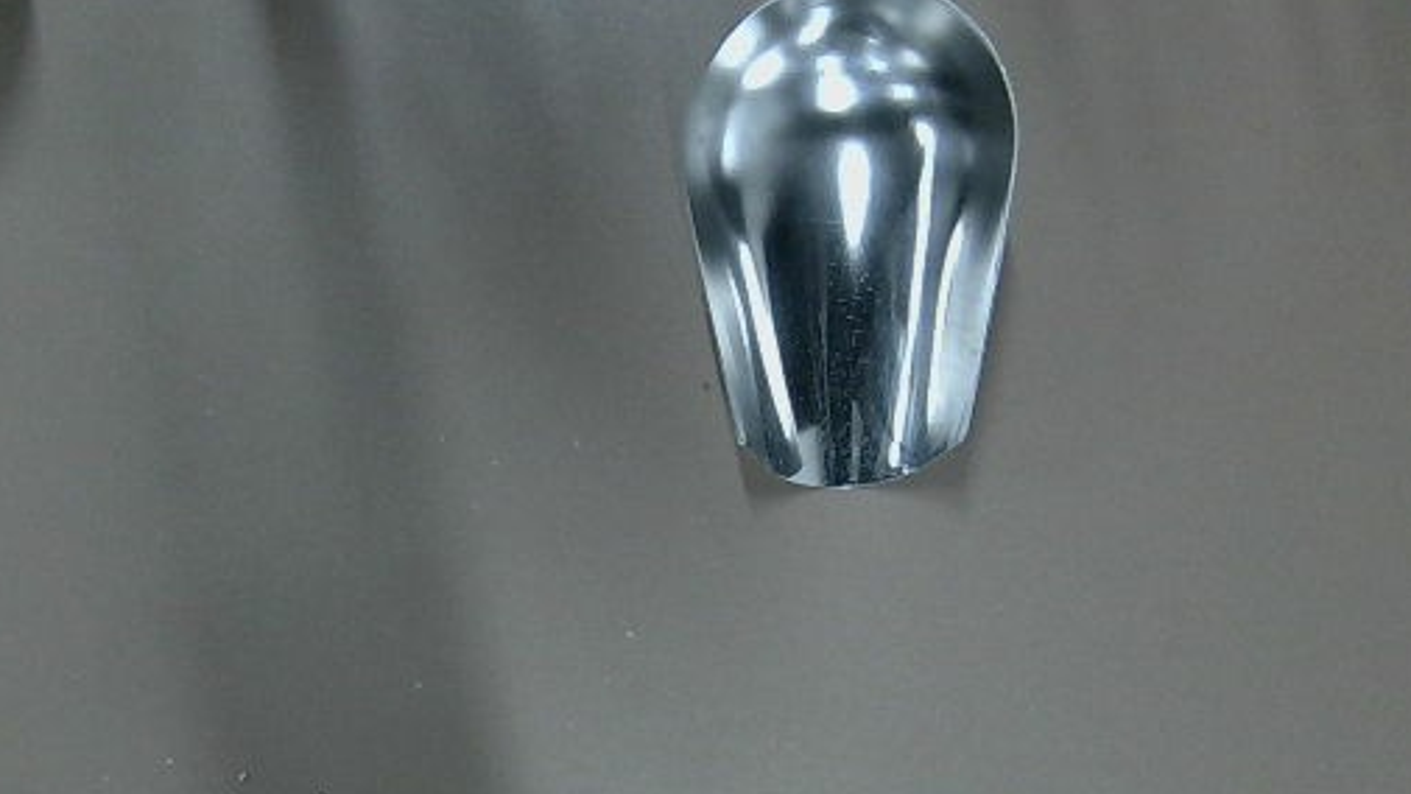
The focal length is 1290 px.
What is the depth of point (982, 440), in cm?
41.0
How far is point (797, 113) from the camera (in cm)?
38.1
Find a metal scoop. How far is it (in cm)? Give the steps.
Position in the image: (853, 118)
Edges: (688, 173), (1012, 173)
Span in the image = 1012 - 688 = 324 px
True span ~ 9.4 cm
Depth = focal length * true span / span in the image = 1290 * 9.4 / 324 = 37.4 cm
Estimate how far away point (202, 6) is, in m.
0.43
